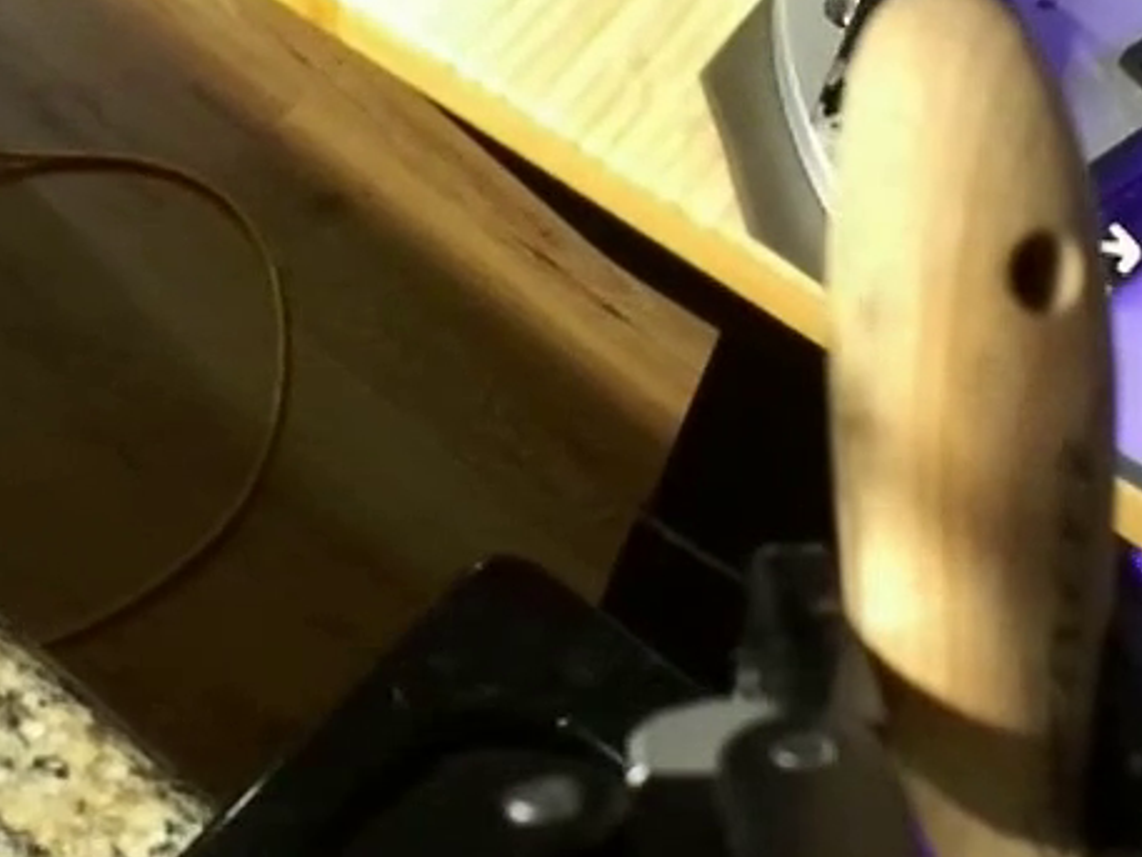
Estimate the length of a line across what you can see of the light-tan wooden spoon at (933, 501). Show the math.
Real size ≈ 2.2 cm
Edges: (833, 507), (1112, 491)
Apparent size = √((1112 − 833)² + (507 − 491)²) = 279 px
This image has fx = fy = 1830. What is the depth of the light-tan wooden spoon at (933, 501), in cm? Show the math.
Depth = focal length × real size / apparent size = 1830 × 2.2 / 279 = 14.4 cm
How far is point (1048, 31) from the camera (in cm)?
47.2
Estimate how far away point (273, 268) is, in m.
1.446
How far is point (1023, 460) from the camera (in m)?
0.140
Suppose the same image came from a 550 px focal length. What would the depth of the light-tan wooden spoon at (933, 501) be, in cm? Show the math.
Depth = focal length × real size / apparent size = 550 × 2.2 / 279 = 4.3 cm
